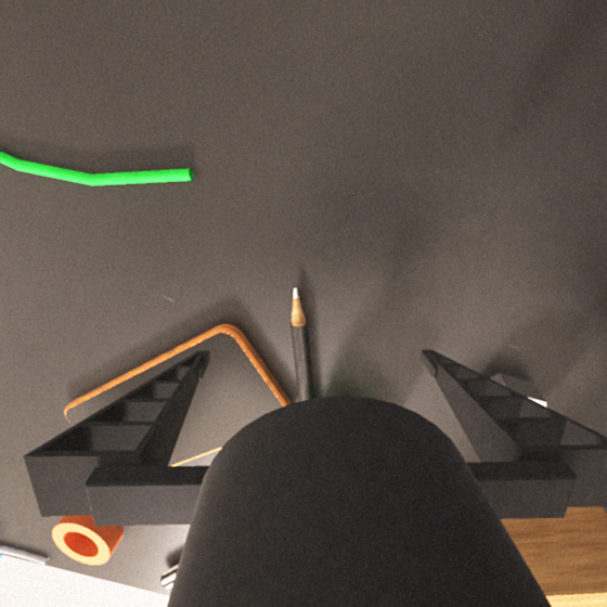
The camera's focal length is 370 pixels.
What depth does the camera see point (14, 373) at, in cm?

Around 26.7 centimetres.

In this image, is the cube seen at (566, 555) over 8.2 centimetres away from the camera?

Yes.

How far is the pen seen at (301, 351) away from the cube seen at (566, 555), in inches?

It's about 6.7 inches.

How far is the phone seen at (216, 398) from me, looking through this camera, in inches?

9.2 inches.

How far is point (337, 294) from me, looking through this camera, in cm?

It's about 19.9 centimetres away.

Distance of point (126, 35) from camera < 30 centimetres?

Yes.

